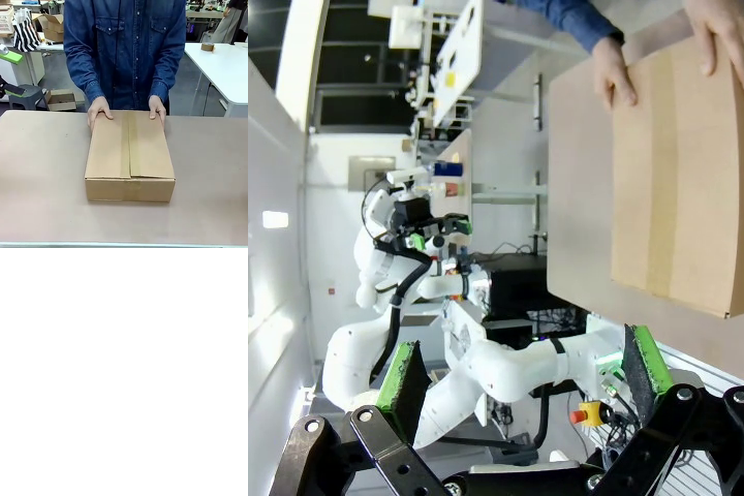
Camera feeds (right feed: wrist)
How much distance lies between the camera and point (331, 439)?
97mm

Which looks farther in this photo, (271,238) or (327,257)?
(327,257)

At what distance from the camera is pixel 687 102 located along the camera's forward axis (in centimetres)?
41.6

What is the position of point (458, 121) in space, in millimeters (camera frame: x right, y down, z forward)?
(-513, -1700, 4868)

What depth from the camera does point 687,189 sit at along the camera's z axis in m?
0.433

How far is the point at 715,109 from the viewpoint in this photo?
37.3 cm

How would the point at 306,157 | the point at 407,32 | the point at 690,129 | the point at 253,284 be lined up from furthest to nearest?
the point at 306,157 > the point at 407,32 > the point at 253,284 > the point at 690,129

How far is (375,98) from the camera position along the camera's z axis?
5461 mm

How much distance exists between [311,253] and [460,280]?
162.17 inches

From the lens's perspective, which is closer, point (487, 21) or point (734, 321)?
point (734, 321)

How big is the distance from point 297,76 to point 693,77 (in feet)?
19.332

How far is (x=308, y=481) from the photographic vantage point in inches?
3.12

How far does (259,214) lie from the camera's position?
315.0cm

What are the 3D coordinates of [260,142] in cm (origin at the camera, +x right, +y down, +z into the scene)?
(-229.9, -103.2, 309.2)

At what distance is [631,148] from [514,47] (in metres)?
3.190

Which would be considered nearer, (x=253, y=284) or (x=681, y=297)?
(x=681, y=297)

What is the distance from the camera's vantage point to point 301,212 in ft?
16.522

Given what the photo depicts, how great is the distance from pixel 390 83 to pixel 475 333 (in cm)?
491.0

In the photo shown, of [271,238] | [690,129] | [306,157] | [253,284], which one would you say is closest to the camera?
[690,129]

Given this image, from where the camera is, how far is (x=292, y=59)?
15.305 feet

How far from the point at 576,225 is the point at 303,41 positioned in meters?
5.857

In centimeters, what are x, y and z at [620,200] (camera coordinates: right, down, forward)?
(19.7, -7.7, 57.3)

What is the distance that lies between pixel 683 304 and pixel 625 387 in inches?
19.92
